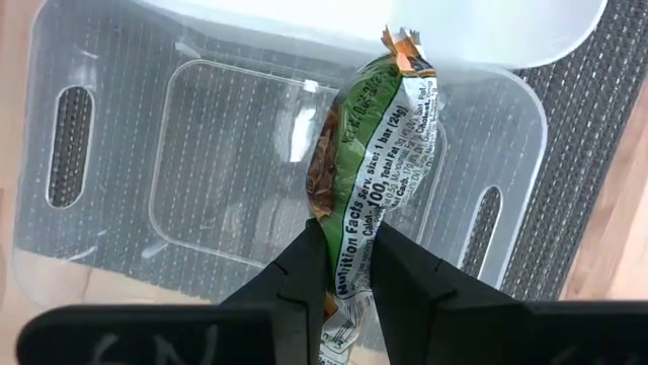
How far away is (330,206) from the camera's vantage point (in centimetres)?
9.0

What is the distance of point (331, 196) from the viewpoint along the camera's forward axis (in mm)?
90

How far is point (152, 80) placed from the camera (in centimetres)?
20.6

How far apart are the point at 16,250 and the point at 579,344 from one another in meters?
0.317

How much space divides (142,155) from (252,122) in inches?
3.04

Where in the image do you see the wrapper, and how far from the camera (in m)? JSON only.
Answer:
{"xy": [348, 252], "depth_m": 0.089}

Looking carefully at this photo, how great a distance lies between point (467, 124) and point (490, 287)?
14.9 centimetres

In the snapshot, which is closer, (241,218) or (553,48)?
(553,48)

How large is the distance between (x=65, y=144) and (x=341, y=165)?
0.220 m

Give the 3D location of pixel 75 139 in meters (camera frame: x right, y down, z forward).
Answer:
(-0.164, -0.027, 0.216)

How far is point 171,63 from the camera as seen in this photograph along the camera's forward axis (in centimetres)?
20.3

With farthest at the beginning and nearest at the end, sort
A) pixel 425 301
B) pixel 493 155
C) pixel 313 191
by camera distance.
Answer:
pixel 493 155, pixel 313 191, pixel 425 301

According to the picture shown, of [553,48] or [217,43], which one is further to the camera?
[217,43]

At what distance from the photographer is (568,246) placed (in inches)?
7.79

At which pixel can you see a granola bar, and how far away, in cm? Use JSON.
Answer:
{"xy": [377, 152], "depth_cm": 8.4}

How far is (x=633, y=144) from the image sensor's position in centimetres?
18.7

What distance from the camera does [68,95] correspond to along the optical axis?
0.700 feet

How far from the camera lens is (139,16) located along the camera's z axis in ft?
0.659

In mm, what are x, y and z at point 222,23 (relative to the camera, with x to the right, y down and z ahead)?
(-57, -89, 186)
